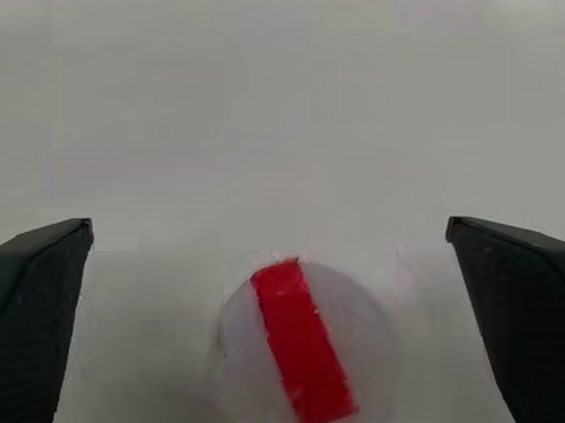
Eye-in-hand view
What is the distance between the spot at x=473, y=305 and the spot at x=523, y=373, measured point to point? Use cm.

1.8 cm

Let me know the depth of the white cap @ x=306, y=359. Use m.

0.089 m

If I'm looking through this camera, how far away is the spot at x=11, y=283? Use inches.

2.6 in

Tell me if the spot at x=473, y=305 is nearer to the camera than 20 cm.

Yes

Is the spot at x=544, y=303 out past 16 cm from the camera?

No

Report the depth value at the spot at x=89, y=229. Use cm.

9.4 cm

